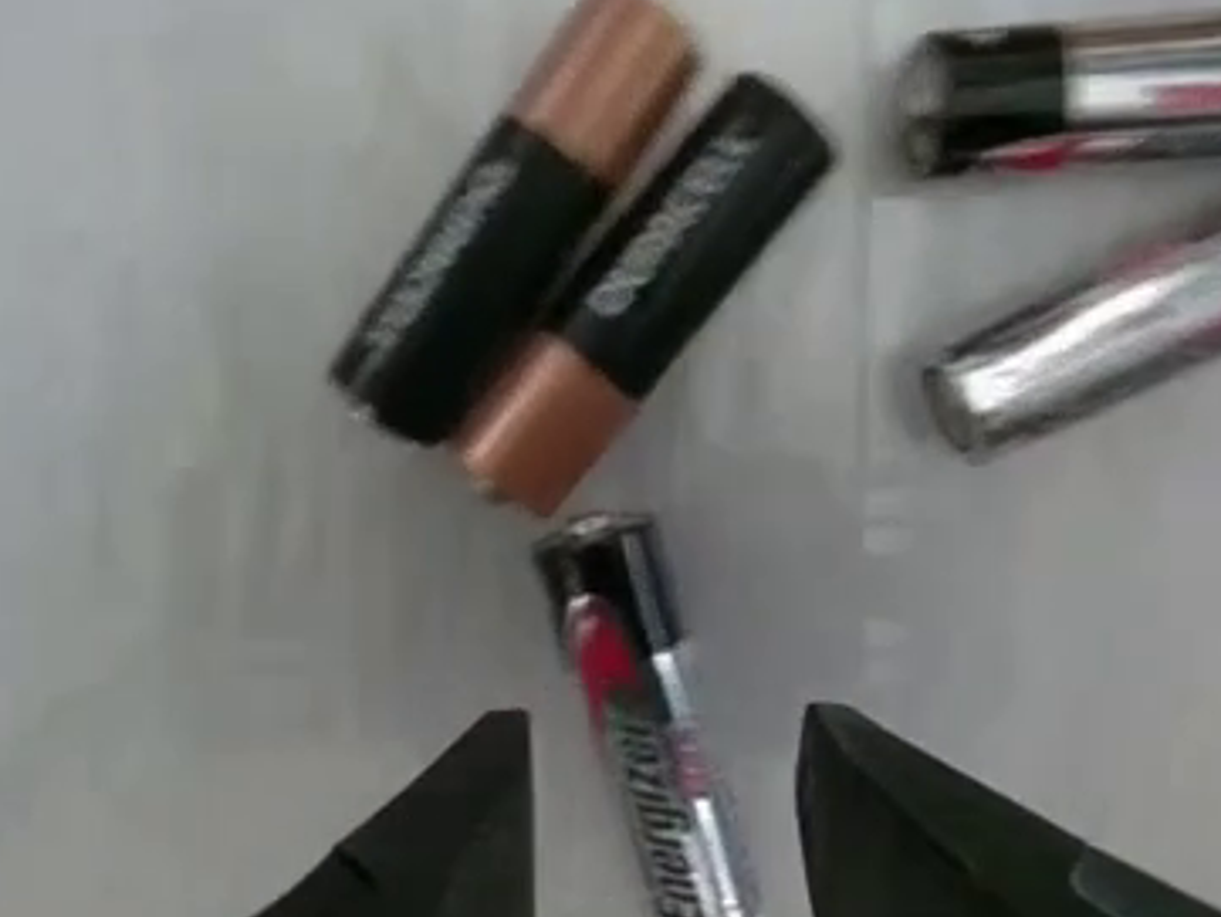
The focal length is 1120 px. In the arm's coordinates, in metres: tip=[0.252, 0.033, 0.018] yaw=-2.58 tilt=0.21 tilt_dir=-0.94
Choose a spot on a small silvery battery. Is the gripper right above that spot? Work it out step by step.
Small silvery battery: at (654, 773)
Where the gripper would land: (665, 743)
Offset right in the image ≈ -0.001 m
Offset up in the image ≈ -0.003 m
Image right, in the arm's axes = (cos(yaw), sin(yaw)) = (cos(-2.58), sin(-2.58)) = (-0.846, -0.533)
Image up, in the arm's axes = (-sin(yaw), cos(yaw)) = (0.533, -0.846)
Move = offset right × image right + offset up × image up = -0.001 × (-0.846, -0.533) + (-0.003) × (0.533, -0.846) = (-0.001, 0.003) m
Goal = tip + move = (0.252, 0.033) + (-0.001, 0.003) = (0.251, 0.036) m
Length of the move = √((-0.001)² + 0.003²) = 0.003 m
Lined up (within 0.02 m)? 0.003 < 0.02, so yes
